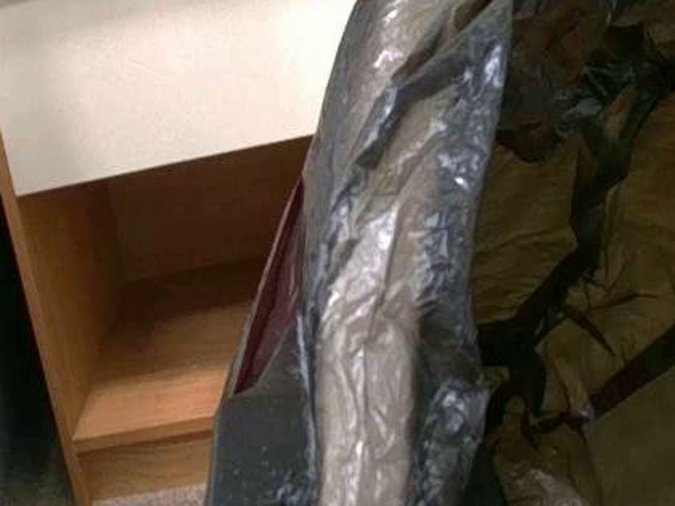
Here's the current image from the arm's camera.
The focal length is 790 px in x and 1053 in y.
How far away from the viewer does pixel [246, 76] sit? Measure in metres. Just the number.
0.670
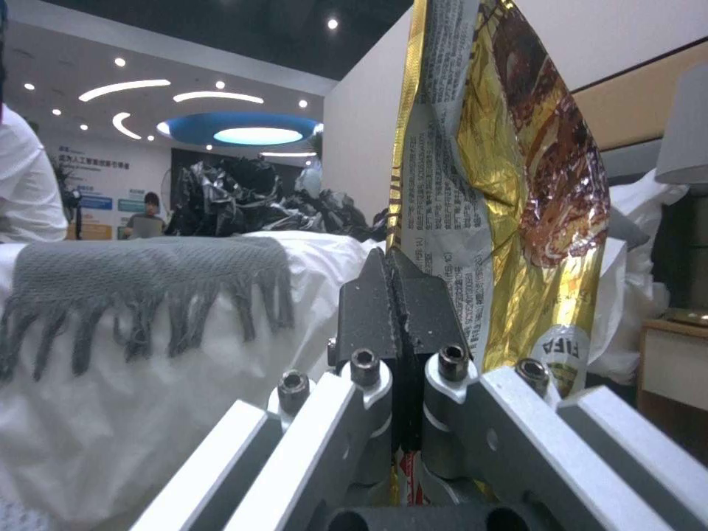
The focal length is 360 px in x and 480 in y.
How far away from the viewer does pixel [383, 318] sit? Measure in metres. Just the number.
0.114
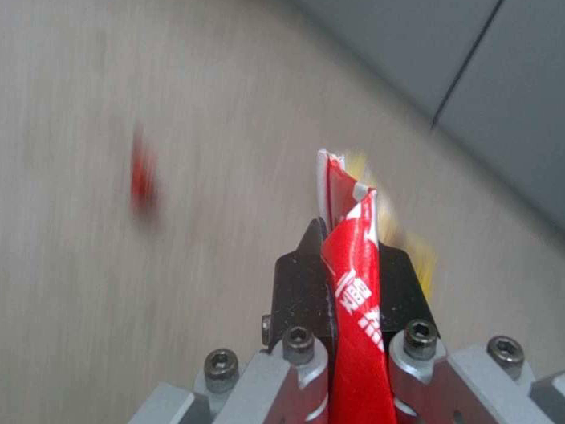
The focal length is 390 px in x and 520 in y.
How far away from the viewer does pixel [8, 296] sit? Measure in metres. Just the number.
0.261
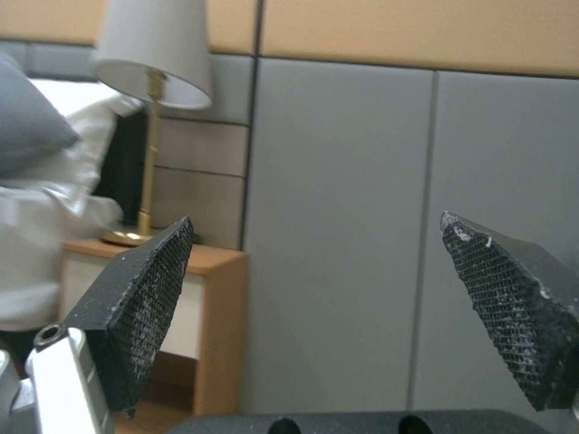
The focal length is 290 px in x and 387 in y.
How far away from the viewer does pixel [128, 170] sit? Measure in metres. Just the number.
0.960
